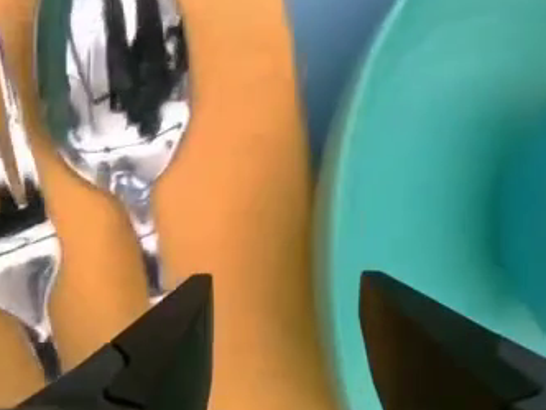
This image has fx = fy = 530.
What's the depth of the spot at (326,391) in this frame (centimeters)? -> Roughly 18 cm.
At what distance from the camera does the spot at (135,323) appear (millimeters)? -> It's roughly 81 mm from the lens.
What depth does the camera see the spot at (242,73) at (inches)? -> It's about 6 in away.
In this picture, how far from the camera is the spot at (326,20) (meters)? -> I'd estimate 0.18 m.
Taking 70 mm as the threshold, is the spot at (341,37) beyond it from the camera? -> yep
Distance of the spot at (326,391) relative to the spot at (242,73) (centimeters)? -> Around 10 cm.
